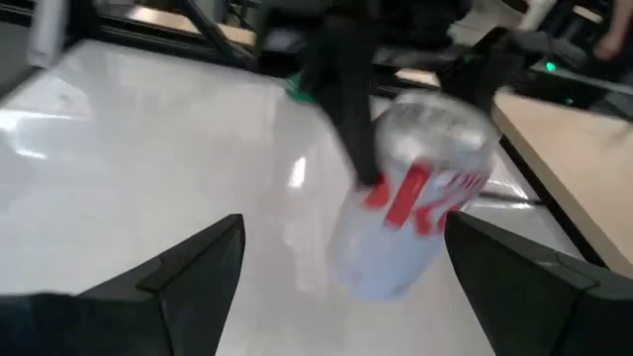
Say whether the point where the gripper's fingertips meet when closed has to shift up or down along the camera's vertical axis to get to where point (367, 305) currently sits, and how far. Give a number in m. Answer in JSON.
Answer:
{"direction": "down", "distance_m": 0.097}

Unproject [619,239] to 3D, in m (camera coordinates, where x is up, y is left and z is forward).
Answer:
(-0.040, -0.195, 0.204)

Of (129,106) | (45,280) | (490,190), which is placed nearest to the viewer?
(45,280)

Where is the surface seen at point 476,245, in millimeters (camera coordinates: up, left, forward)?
(-19, -45, 89)

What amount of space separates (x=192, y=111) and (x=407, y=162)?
365mm

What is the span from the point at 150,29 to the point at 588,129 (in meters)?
0.653

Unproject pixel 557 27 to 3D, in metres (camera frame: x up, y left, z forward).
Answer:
(1.597, -2.564, 3.361)

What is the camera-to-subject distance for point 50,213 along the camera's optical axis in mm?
282

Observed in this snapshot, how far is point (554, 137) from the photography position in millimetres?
295

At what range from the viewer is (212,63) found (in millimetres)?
552

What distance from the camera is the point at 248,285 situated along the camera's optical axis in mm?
278

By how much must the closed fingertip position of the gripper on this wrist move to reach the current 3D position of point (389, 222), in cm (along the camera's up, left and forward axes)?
(-0.6, -3.0, 6.9)

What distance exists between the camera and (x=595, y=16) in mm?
3006

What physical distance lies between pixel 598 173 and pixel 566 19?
4157 millimetres

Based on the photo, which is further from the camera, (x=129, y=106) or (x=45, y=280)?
(x=129, y=106)

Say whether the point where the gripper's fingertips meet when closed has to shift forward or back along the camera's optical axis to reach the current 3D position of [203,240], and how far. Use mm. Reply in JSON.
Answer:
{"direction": "back", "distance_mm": 27}

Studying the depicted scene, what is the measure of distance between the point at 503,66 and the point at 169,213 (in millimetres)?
302

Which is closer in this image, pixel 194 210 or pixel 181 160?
pixel 194 210

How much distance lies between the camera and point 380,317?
0.930 feet

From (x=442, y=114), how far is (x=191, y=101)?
1.263 feet

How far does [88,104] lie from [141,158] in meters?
0.126

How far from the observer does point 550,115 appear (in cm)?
33.4

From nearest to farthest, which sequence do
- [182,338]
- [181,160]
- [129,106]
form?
[182,338] < [181,160] < [129,106]

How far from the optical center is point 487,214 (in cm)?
42.5

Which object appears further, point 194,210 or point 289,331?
point 194,210

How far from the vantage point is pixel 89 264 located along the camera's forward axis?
25.8cm

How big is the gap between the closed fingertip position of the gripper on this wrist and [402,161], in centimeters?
6.5
